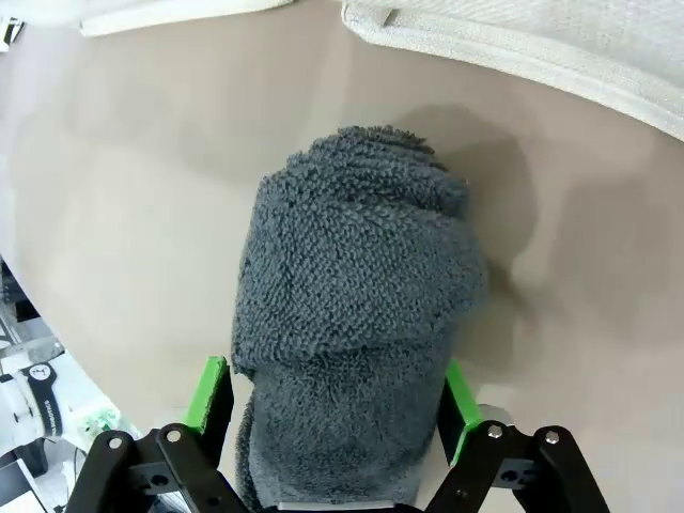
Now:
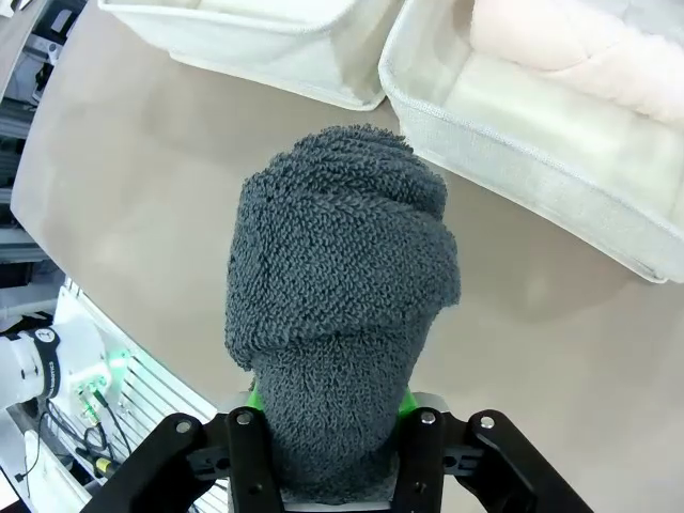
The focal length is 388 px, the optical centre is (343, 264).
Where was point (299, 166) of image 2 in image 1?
moved
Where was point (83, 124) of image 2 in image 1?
[28, 137]
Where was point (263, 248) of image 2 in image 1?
moved
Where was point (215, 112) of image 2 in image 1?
[119, 81]
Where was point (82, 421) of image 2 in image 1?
hidden
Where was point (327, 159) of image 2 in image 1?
moved
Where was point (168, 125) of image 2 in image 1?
[83, 114]
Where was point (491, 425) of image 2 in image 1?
on the gripper
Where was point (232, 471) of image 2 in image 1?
on the gripper
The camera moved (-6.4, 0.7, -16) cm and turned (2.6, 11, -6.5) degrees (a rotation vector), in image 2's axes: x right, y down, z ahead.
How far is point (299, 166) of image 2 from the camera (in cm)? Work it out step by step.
In image 1: it moved, so can't triangulate
Depth by eye ≈ 9.3 cm
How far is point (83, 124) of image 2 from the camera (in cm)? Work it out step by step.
In image 1: (28, 137)
Lens distortion: too large to triangulate
Depth by eye ≈ 43.4 cm
